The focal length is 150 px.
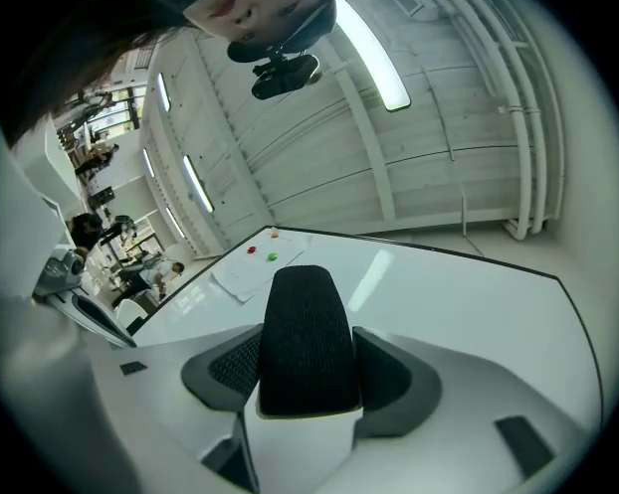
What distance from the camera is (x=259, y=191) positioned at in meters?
2.171

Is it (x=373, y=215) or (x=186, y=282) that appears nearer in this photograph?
(x=186, y=282)

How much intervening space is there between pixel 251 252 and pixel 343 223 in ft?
4.823

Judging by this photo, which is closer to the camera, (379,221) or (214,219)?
(379,221)

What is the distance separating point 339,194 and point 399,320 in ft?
5.233

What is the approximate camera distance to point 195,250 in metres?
4.940

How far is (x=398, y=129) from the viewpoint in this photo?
101.3cm

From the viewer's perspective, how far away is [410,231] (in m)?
1.366

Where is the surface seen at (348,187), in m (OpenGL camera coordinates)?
(0.422, 0.645, -1.539)

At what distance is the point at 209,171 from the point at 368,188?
2.932 m

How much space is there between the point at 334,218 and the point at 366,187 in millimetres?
535

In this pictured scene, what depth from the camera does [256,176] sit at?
81.21 inches

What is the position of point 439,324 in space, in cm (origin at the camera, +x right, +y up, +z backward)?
(22.3, -13.2, -19.2)

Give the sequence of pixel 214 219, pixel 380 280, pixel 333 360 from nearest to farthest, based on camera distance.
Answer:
pixel 333 360, pixel 380 280, pixel 214 219

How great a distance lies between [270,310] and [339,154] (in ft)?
5.448

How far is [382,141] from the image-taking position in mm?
1137

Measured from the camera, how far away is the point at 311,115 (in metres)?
1.275

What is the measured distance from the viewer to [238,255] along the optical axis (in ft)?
1.561

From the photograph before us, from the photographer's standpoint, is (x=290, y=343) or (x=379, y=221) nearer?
(x=290, y=343)

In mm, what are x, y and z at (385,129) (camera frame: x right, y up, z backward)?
(673, 1051, -1065)

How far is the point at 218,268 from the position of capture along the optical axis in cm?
42.5

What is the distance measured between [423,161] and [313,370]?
64.28 inches

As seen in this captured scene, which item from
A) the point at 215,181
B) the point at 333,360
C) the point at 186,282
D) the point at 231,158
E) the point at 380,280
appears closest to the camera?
the point at 333,360
